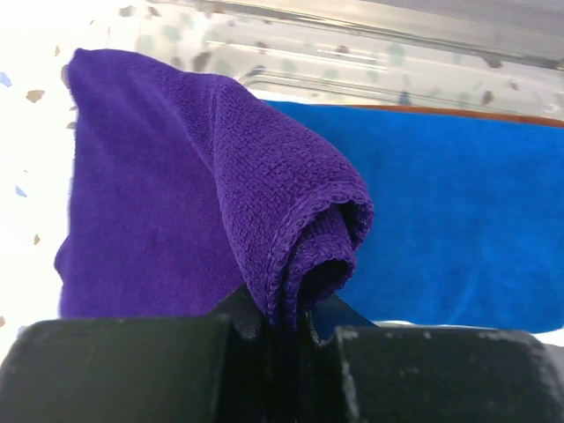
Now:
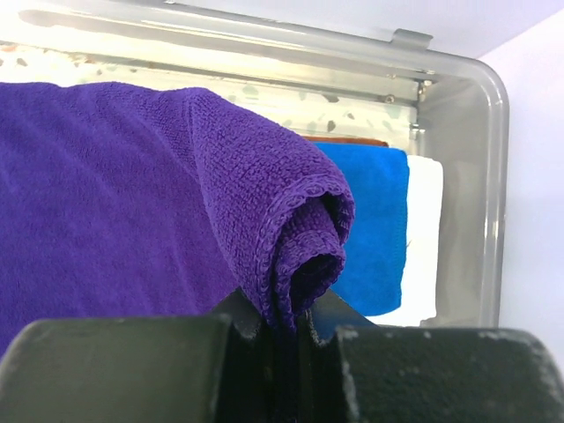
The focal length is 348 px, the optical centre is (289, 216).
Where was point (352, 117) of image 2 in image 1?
[516, 88]
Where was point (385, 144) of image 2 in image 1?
[554, 123]
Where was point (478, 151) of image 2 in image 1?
out of view
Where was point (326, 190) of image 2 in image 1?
moved
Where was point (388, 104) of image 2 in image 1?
[561, 72]
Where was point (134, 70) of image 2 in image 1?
[268, 22]
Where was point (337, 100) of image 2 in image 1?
[499, 64]
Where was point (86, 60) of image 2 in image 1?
[215, 9]
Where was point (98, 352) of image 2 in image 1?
on the gripper
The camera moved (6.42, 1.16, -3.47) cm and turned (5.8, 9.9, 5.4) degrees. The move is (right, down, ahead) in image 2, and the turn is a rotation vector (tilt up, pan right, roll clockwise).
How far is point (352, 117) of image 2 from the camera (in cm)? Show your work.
Match in image 1: (516, 88)
Lens distortion: small
Corrected for the turn = (516, 88) rotated by (-5.8, -9.9, -5.4) degrees = (423, 120)
Disparity in x = 423 - 352 = 71 px
Pixels from centre = 423 - 289 = 134 px
Depth = (focal length × move right - pixels from centre × move ahead) / disparity = (348 × 6.42 - 134 × (-3.47)) / 71 = (2234.16 - (-464.98)) / 71 = 2699.14 / 71 = 38.0 cm
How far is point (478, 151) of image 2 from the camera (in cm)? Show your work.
Match in image 1: out of view, so can't triangulate
Estimated depth ≈ 33.1 cm
